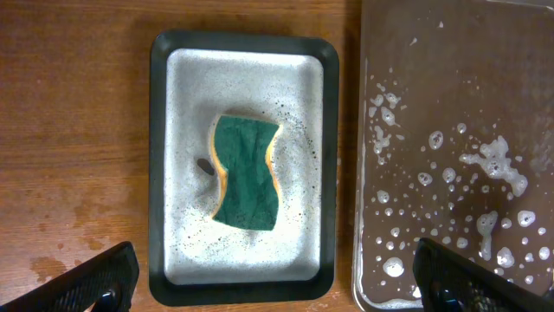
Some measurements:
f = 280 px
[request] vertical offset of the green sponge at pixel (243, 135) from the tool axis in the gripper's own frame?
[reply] 0.035 meters down
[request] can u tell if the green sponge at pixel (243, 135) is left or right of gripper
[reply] left
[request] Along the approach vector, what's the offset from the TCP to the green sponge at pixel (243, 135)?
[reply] 0.195 meters
